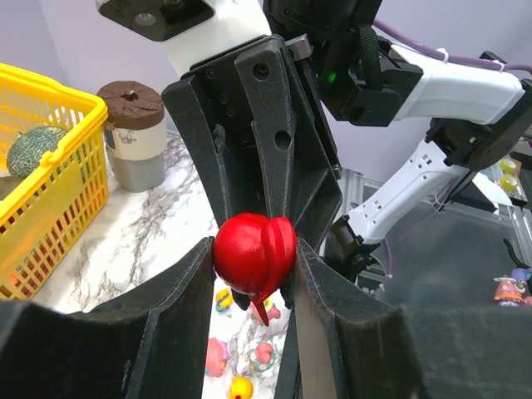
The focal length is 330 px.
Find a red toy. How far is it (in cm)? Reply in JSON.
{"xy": [253, 248], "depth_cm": 12.8}
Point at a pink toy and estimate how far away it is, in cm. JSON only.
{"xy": [217, 348], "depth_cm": 50.8}
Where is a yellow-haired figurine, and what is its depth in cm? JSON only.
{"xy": [241, 386], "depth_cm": 48.1}
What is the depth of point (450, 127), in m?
0.435
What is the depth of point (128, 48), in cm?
76.1
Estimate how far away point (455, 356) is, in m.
0.030
